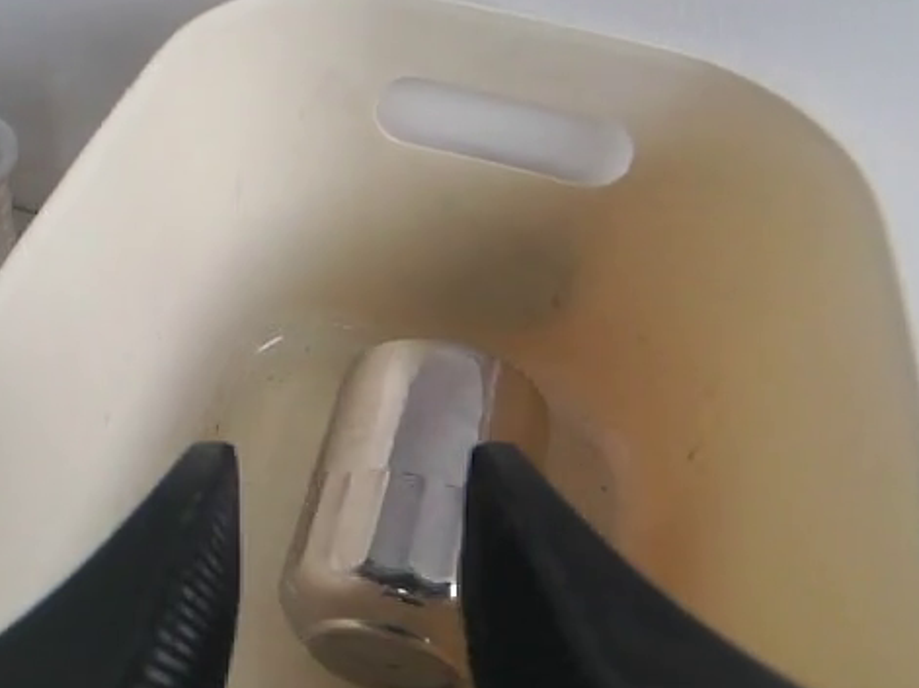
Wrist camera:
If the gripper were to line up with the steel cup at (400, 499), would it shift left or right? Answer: right
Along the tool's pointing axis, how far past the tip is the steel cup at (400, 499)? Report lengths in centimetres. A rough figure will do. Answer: 11 centimetres
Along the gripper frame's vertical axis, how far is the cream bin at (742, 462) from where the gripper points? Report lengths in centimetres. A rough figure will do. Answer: 7 centimetres down
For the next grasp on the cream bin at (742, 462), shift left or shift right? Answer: right
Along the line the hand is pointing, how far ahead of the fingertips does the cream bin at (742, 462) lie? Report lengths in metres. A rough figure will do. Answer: 0.11 metres
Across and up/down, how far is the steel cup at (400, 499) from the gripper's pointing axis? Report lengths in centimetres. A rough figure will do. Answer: 1 centimetre right; 8 centimetres down
